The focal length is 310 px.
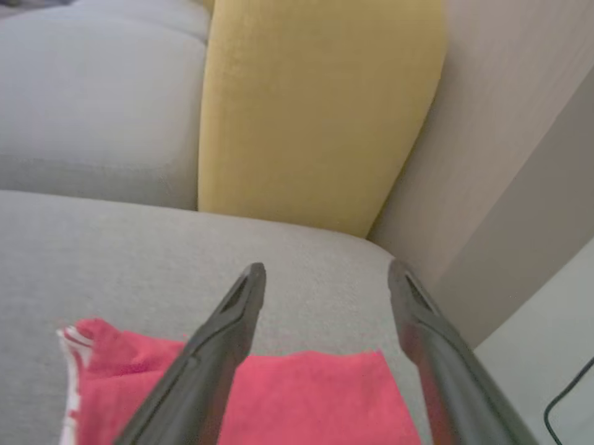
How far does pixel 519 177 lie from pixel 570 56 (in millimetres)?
124

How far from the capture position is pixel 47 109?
49.4cm

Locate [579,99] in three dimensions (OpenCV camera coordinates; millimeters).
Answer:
(280, -123, 282)

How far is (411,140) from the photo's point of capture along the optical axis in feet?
1.49

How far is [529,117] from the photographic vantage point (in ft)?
1.05

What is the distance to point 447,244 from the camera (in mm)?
412

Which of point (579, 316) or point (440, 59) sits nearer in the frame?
point (440, 59)

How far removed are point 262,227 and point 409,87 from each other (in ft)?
0.88

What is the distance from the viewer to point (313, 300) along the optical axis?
29.7 centimetres

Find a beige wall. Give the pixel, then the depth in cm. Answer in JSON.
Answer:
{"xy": [513, 124], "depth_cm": 33.7}

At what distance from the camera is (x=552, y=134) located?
30.2 cm

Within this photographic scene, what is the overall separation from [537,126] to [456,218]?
0.459ft

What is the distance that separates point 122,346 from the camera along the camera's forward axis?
0.575 feet

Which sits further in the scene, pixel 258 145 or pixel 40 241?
pixel 258 145

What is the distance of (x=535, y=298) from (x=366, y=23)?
53.4 centimetres

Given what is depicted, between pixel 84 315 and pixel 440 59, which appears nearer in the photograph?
pixel 84 315

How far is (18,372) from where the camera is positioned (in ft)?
0.59

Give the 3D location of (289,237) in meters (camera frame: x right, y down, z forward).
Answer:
(-0.009, 0.019, 0.387)
